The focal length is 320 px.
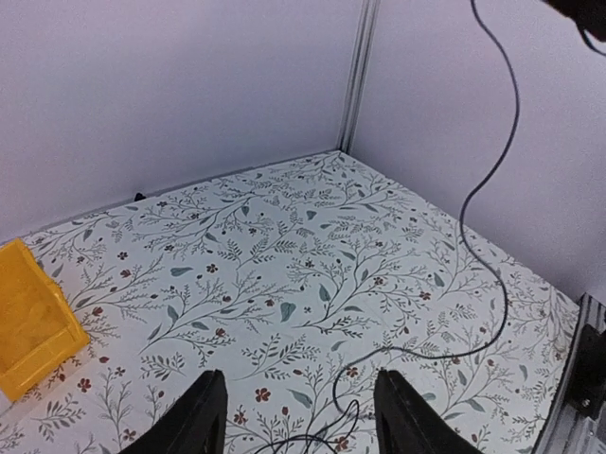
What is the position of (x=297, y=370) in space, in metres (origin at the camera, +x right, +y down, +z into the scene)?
(-0.003, 0.163, 0.332)

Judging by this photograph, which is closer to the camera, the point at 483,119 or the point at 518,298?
the point at 518,298

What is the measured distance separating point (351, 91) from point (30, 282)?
818mm

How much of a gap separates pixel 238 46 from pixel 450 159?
51.6 cm

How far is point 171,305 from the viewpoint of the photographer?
38.0 centimetres

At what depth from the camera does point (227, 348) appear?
34.2 centimetres

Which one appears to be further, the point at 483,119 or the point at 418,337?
the point at 483,119

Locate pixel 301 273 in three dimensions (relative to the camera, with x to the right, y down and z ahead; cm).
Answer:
(0.2, 7.3, 45.9)

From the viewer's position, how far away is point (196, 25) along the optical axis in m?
0.476

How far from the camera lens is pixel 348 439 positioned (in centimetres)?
27.0

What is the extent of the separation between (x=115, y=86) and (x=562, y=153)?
821mm

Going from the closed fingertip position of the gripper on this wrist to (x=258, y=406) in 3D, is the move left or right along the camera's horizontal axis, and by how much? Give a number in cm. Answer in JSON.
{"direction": "left", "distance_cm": 4.2}

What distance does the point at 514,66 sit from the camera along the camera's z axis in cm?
49.1

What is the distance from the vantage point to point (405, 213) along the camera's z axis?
0.635 metres

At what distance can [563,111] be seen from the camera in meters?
0.445

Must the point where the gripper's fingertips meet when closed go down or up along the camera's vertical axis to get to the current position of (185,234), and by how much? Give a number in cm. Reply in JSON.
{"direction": "up", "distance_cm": 3.4}

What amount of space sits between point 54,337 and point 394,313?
16.48 inches

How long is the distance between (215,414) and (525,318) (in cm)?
53.2

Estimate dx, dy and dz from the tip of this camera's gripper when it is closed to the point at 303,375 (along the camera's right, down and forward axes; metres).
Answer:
(0.003, 0.116, 0.235)

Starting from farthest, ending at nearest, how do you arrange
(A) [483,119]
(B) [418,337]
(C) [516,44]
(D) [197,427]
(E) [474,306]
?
1. (A) [483,119]
2. (C) [516,44]
3. (E) [474,306]
4. (B) [418,337]
5. (D) [197,427]

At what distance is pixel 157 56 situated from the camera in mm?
466

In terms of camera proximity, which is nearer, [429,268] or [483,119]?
[429,268]

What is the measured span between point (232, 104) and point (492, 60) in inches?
21.53

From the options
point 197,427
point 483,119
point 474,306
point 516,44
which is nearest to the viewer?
point 197,427

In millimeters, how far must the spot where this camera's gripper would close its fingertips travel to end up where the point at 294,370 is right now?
263

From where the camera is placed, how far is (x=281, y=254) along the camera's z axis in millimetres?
486

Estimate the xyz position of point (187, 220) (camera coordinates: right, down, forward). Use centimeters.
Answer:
(-18.9, -0.3, 52.3)
